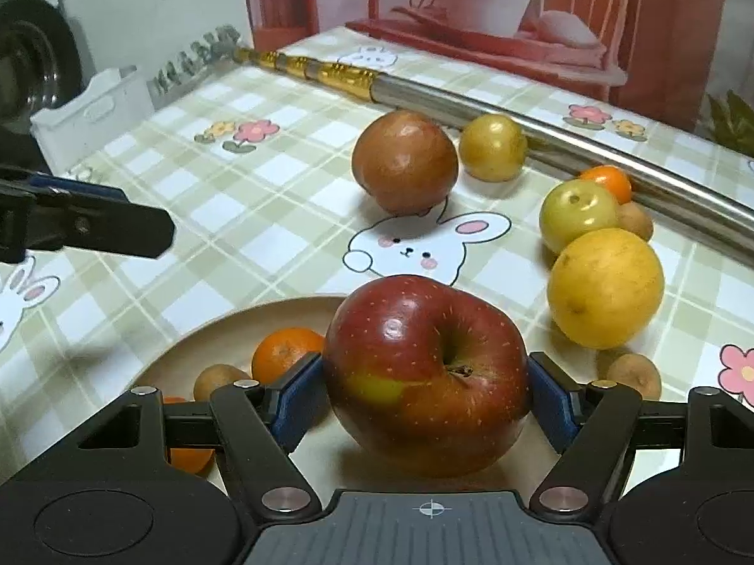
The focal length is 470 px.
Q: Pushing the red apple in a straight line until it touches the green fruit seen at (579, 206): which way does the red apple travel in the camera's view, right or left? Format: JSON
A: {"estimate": "right"}
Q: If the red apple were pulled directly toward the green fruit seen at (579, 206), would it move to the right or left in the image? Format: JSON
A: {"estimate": "right"}
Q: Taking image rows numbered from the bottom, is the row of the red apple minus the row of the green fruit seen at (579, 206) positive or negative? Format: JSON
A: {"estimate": "negative"}
